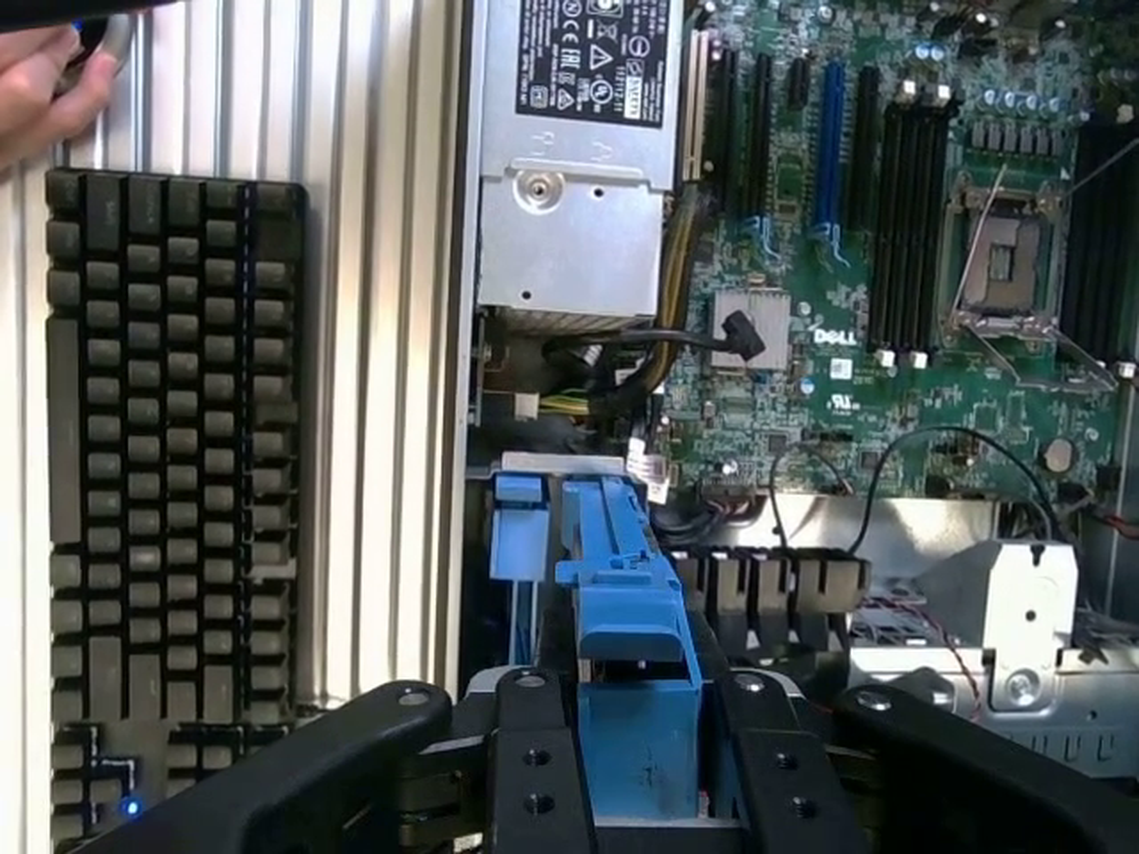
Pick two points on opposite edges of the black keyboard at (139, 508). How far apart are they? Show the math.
True size ≈ 12.3 cm
Edges: (50, 508), (296, 508)
Size in the image = 296 - 50 = 246 px
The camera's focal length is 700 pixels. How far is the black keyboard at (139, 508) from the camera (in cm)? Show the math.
Depth = focal length · true size / size in the image = 700 · 12.3 / 246 = 35.0 cm
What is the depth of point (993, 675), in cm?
35.0
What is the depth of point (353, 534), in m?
0.40
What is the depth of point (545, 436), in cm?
34.6
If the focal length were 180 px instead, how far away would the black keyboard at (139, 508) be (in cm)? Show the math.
Depth = focal length · true size / size in the image = 180 · 12.3 / 246 = 9.0 cm
